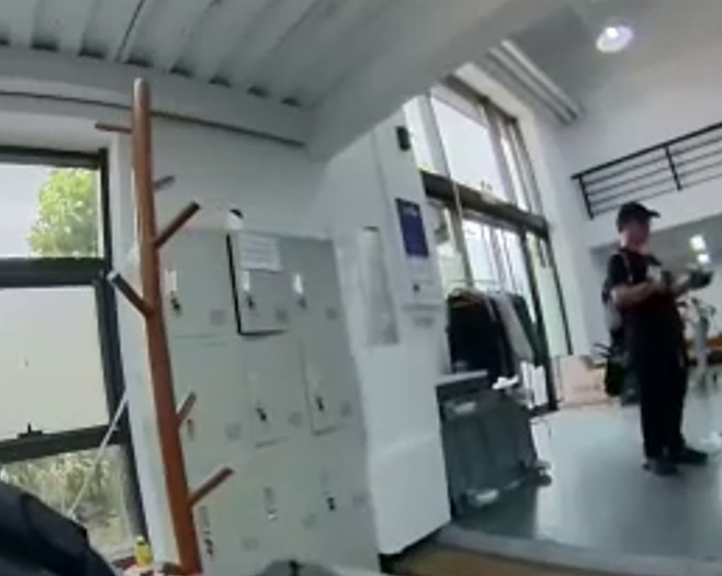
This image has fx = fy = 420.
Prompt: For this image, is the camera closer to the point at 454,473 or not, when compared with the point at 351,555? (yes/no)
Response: No.

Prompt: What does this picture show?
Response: A wooden coat stand is in front of pale lockers by a window, with clothes hanging farther back and a person in dark clothes and a cap on the right.

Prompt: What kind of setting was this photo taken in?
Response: It was taken indoors, in a bright room with white walls and large windows.

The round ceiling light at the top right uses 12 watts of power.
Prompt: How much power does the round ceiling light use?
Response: 12 watts

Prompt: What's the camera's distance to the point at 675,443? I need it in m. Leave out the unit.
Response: 2.31

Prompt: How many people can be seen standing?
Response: Just one

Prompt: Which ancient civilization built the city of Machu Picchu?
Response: The Inca built Machu Picchu.

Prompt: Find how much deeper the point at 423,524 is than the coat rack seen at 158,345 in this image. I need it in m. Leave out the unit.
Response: 1.47

